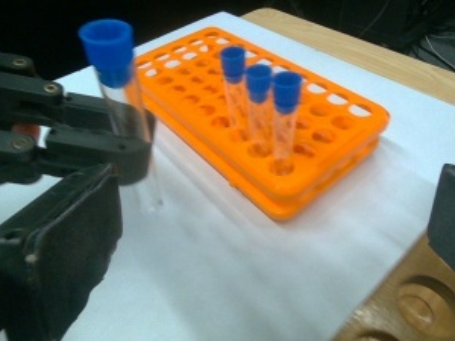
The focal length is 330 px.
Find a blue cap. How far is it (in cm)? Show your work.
Position in the image: (105, 34)
Opposite edges: (106, 20), (106, 84)
Apparent span = 84 − 20 = 64 px
Real span ≈ 2.1 cm
Depth = focal length × real span / apparent span = 330 × 2.1 / 64 = 10.8 cm
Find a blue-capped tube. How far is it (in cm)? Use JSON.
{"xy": [287, 79], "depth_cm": 17.8}
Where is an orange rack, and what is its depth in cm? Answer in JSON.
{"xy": [342, 120], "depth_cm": 26.2}
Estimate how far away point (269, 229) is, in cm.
24.9
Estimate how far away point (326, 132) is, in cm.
25.0
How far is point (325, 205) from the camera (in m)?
0.260
